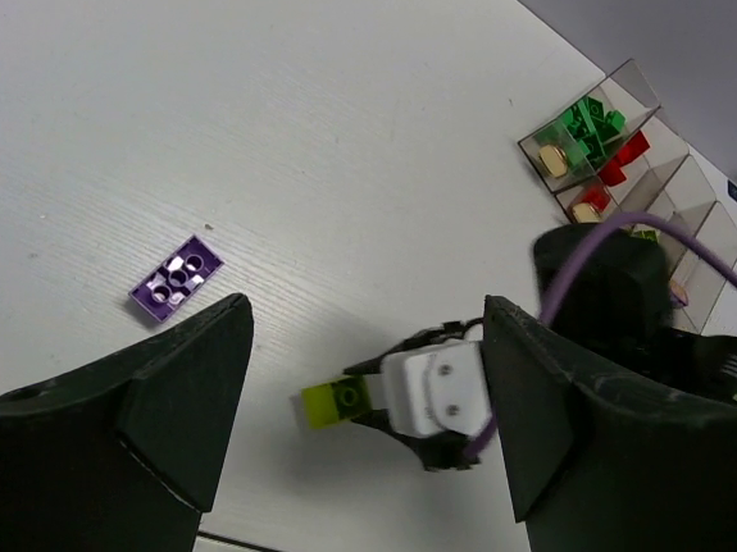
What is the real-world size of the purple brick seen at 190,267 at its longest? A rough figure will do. 6 centimeters
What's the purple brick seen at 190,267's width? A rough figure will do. 3 centimeters
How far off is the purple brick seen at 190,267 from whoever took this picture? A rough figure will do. 38 centimeters
